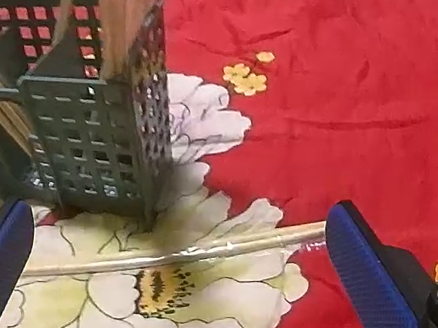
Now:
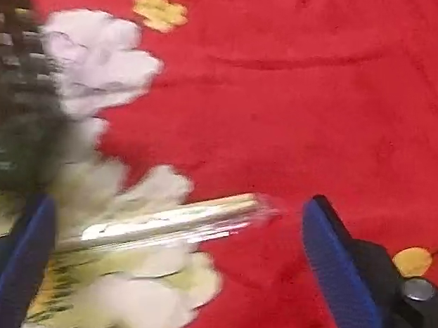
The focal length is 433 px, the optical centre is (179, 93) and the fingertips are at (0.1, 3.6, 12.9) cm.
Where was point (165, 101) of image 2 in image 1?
[257, 151]
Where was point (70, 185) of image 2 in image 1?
[184, 212]
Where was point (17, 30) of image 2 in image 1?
[155, 86]
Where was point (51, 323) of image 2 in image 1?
[173, 316]
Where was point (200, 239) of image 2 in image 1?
[292, 253]
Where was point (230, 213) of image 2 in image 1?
[314, 235]
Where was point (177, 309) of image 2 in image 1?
[276, 303]
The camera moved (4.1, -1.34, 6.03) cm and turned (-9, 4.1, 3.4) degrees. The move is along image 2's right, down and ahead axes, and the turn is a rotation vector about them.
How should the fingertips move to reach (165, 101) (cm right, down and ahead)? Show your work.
Match in image 1: (257, 151)
Lens distortion: small
With the camera's turn undone = (257, 151) rotated by (9, -4.1, -3.4) degrees = (226, 79)
Shift in x = 226 - 165 = 61 px
Pixels from centre = 226 - 179 = 47 px
Depth = (focal length × move right - pixels from centre × move ahead) / shift = (433 × 4.1 - 47 × 6.03) / 61 = (1775.3 - 283.41) / 61 = 1491.89 / 61 = 24.5 cm
Right of the camera = (x - centre x) × depth / focal length = (165 - 179) × 24.5 / 433 = -0.8 cm
Down from the camera = (y - centre y) × depth / focal length = (101 - 93) × 24.5 / 433 = 0.5 cm
From the fingertips = (right, down, depth) - fingertips = (-0.8, 0.5, 24.5) - (0.1, 3.6, 12.9) = (-0.9, -3.1, 11.6) cm
Between the fingers? no
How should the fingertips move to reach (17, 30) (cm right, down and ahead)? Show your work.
Match in image 1: (155, 86)
Lens distortion: too large to triangulate
Depth by eye ≈ 18.8 cm
Right of the camera ≈ -7.5 cm
Down from the camera ≈ -2.9 cm
From the fingertips = (right, down, depth) - fingertips = (-7.5, -2.9, 18.8) - (0.1, 3.6, 12.9) = (-7.6, -6.5, 5.9) cm
Between the fingers? no
